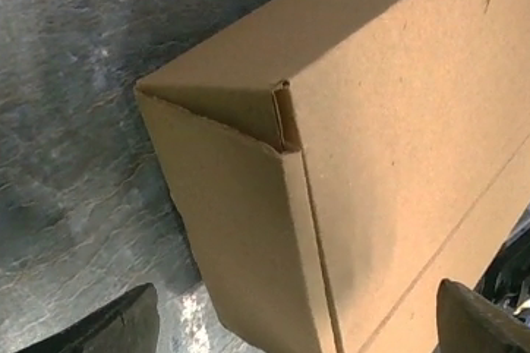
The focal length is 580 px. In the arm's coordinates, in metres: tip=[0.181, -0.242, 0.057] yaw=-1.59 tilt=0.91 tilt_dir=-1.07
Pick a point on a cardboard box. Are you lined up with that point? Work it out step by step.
Cardboard box: at (350, 139)
Where the gripper would land if it went straight down: (294, 300)
Gap right in the picture ≈ 0.009 m
Gap up in the picture ≈ 0.042 m
Picture right, in the arm's axes = (cos(yaw), sin(yaw)) = (cos(-1.59), sin(-1.59)) = (-0.019, -1.000)
Picture up, in the arm's axes = (-sin(yaw), cos(yaw)) = (1.000, -0.019)
Move = gap right × picture right + gap up × picture up = 0.009 × (-0.019, -1.000) + 0.042 × (1.000, -0.019) = (0.042, -0.010) m
Goal = tip + move = (0.181, -0.242) + (0.042, -0.010) = (0.223, -0.252) m
Distance to move = √(0.042² + (-0.010)²) = 0.043 m
Lined up (within 0.02 m)? 0.043 ≥ 0.02, so no
